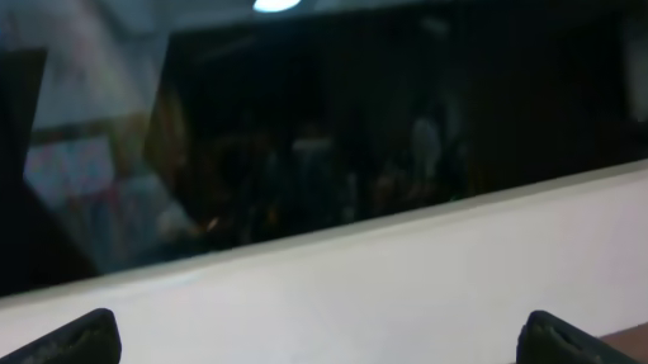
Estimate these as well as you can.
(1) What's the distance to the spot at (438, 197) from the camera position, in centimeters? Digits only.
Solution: 89.3
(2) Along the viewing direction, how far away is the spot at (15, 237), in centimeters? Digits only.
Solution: 72.6
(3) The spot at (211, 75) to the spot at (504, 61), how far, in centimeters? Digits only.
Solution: 62.3
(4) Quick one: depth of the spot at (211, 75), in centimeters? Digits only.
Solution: 77.6
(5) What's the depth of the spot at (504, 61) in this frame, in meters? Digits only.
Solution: 0.906
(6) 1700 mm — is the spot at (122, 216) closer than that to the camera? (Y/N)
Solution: Y
